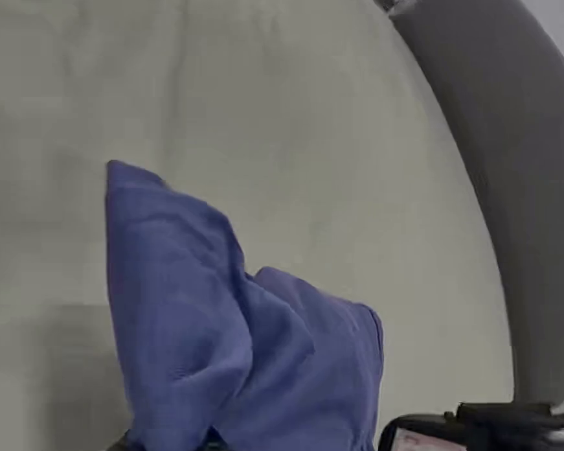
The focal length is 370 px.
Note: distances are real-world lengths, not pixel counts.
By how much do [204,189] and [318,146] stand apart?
0.182 m

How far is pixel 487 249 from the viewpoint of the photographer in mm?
996

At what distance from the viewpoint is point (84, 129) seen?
197mm

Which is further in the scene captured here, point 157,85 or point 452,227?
point 452,227

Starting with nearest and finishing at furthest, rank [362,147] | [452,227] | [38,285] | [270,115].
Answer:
[38,285], [270,115], [362,147], [452,227]

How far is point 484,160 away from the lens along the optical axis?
1.085 metres

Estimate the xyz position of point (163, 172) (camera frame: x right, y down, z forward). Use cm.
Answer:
(-7.6, -3.6, 23.0)

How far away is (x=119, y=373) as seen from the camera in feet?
0.543

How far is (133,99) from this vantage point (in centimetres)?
23.3

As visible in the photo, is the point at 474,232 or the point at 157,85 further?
the point at 474,232

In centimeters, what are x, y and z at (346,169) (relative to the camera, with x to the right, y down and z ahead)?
(7.6, -6.4, 42.8)

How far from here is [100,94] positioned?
0.214 meters

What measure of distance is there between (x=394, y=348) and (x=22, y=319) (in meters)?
0.362

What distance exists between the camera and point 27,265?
0.486 ft

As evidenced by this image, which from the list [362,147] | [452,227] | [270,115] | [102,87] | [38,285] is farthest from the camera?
[452,227]

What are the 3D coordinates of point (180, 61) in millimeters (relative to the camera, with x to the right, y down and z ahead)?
(-77, -140, 286)

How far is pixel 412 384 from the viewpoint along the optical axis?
40.6 centimetres

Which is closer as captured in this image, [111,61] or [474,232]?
[111,61]

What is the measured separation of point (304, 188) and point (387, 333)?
0.582ft

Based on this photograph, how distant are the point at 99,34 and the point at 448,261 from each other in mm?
620

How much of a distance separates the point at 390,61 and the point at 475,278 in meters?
0.565

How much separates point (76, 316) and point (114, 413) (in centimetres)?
5.5

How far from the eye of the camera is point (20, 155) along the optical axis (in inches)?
6.37
